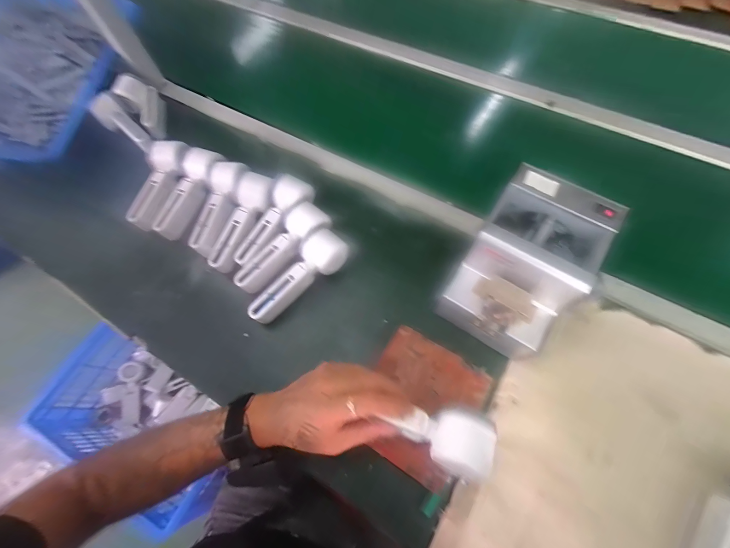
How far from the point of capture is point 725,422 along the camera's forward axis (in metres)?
0.377

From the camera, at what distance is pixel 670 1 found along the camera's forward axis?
716mm

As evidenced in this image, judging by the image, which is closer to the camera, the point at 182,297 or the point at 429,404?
the point at 429,404

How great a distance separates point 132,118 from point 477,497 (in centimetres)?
78.2

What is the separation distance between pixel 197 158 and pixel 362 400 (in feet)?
1.549

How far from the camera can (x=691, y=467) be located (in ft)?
1.201

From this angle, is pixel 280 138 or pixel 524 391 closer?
pixel 524 391

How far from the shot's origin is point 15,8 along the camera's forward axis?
45.6 centimetres

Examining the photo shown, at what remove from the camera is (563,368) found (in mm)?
423

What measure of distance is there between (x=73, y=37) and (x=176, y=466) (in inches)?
30.54

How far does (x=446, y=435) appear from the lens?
31.4 centimetres

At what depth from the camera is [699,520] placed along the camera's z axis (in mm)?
339

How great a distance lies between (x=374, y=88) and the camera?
3.550ft

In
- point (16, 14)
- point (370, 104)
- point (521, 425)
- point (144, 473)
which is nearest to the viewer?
point (144, 473)

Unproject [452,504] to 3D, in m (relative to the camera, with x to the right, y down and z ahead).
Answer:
(0.100, 0.264, 0.364)

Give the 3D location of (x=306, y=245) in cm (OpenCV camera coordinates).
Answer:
(-8.4, -4.1, 45.6)

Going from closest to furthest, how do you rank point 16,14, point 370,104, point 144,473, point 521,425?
point 144,473 → point 521,425 → point 16,14 → point 370,104

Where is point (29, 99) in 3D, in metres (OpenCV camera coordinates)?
(-0.512, -0.266, 0.484)

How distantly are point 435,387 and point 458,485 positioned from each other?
11.4 centimetres

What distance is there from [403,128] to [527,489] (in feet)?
3.847

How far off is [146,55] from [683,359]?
101.4 centimetres

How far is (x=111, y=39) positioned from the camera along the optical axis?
575 millimetres

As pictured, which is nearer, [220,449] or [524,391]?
[220,449]
